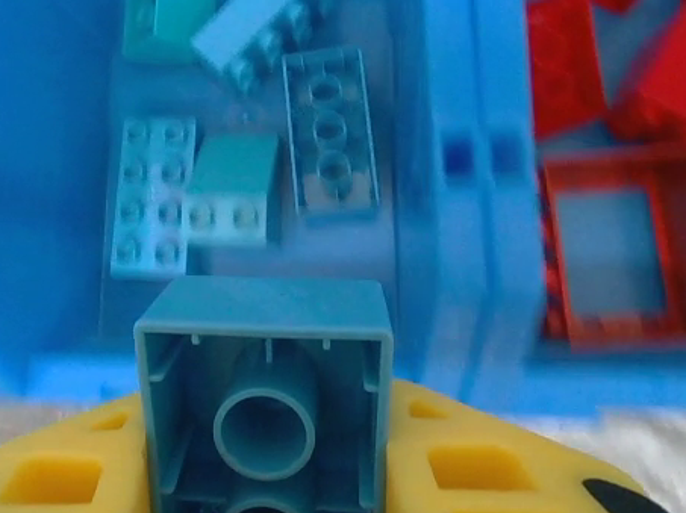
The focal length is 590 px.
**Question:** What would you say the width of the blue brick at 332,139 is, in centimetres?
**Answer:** The blue brick at 332,139 is roughly 3.1 centimetres across.

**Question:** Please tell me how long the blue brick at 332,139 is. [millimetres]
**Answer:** The length of the blue brick at 332,139 is about 66 millimetres.

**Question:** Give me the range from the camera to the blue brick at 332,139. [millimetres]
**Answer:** In this image, the depth of the blue brick at 332,139 is roughly 228 millimetres.

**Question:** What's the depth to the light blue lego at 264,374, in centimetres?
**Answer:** From where the picture was taken, the light blue lego at 264,374 is about 7.2 centimetres away.

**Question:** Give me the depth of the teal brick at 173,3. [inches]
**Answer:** From where the picture was taken, the teal brick at 173,3 is about 9.6 inches away.

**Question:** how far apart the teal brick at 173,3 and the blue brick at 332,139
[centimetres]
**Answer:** As the crow flies, the teal brick at 173,3 to the blue brick at 332,139 is 8.8 centimetres.

